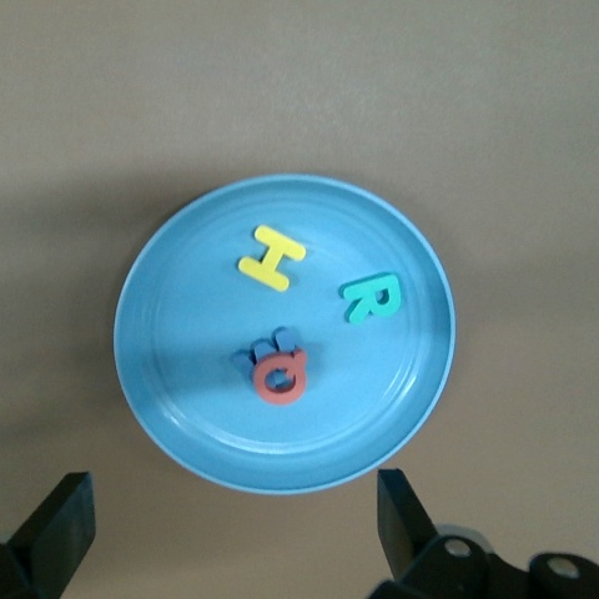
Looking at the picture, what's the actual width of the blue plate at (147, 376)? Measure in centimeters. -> 19.7 cm
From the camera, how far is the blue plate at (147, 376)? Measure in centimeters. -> 29.2 cm
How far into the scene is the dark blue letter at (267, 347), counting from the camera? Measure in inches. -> 11.6 in
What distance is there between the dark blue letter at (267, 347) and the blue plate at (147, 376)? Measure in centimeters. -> 7.4 cm
